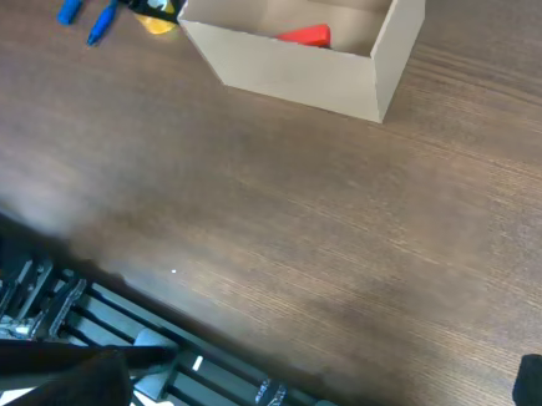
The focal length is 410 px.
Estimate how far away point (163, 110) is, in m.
0.47
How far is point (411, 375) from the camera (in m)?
0.34
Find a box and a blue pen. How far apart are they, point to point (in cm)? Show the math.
Box: pixel (340, 79), depth ≈ 37.0 cm
Blue pen: pixel (105, 26), depth ≈ 52.8 cm
Difference across the image ≈ 32.9 cm
Depth difference = 52.8 - 37.0 = 15.8 cm
Straight-line distance = sqrt(difference across the image^2 + depth difference^2) = sqrt(32.9^2 + 15.8^2) = 36.5 cm
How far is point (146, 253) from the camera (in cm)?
42.2
